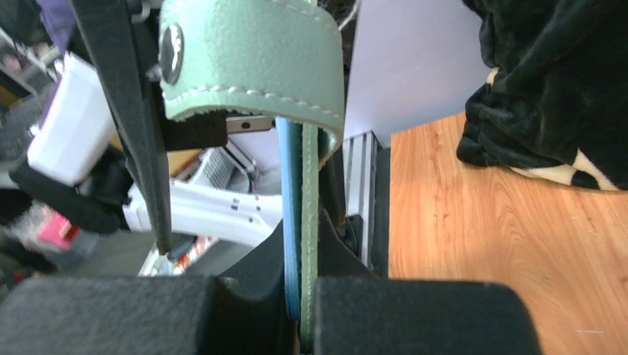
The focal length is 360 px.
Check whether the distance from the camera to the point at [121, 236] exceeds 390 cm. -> No.
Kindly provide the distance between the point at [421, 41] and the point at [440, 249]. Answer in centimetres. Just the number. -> 33.6
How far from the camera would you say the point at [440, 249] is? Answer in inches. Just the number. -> 18.9
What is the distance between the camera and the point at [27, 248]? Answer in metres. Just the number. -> 3.123
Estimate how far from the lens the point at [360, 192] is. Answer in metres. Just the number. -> 0.638
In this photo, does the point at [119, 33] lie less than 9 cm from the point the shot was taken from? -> No.
